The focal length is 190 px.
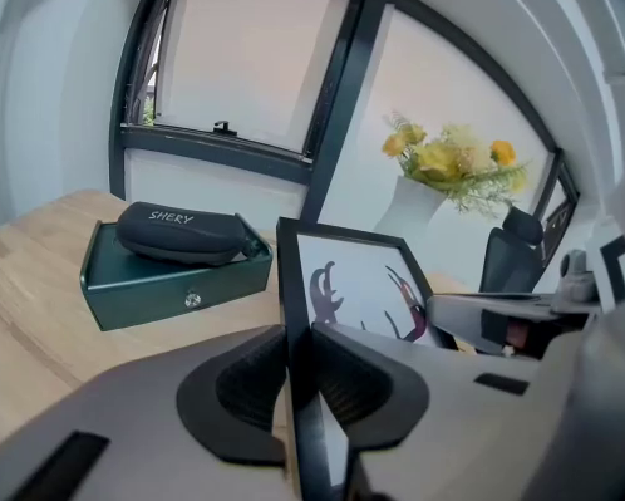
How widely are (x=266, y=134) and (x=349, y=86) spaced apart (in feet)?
1.328

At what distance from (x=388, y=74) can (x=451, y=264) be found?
1.096 metres

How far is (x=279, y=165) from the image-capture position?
2.166ft

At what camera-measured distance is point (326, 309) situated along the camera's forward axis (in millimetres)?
135

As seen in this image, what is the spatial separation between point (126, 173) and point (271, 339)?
1055mm

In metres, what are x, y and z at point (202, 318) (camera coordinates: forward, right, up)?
(0.220, -0.142, -0.091)

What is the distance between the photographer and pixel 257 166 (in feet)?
2.147

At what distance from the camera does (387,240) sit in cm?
19.0

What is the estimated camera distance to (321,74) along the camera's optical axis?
595 millimetres

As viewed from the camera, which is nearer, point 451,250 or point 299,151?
point 299,151

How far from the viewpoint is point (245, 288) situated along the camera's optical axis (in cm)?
26.9

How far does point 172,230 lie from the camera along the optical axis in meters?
0.167

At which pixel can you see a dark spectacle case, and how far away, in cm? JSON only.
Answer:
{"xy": [181, 234], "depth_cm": 17.1}

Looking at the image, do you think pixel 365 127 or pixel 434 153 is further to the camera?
pixel 365 127

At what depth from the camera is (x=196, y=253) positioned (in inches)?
7.17

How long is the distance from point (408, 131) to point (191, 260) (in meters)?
0.328

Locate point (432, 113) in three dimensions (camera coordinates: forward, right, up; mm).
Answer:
(647, 544, 593)

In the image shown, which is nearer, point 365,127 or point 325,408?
point 325,408
